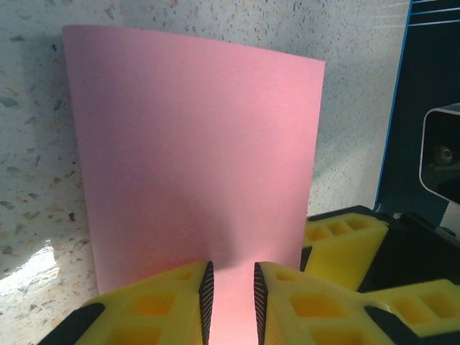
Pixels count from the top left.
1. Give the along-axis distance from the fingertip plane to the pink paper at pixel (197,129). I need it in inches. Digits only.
0.5
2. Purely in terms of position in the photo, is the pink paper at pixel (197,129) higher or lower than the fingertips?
higher
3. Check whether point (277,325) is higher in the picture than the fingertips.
no
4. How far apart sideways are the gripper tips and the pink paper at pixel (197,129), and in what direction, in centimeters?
left: 1.1
